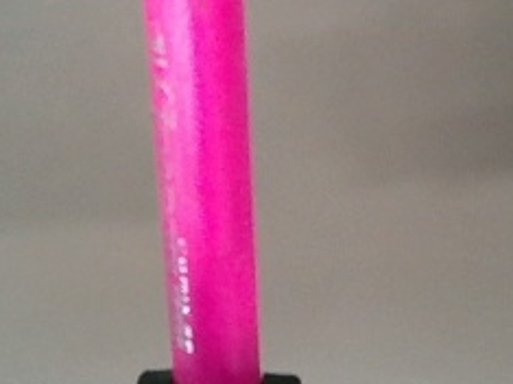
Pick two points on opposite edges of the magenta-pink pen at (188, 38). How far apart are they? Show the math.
Actual size ~ 1.4 cm
Edges: (149, 41), (243, 35)
Size in pixels = sqrt((243 - 149)**2 + (41 - 35)**2) = 94 px
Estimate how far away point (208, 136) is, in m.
0.129
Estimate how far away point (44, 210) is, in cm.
28.4
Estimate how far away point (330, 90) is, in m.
0.245
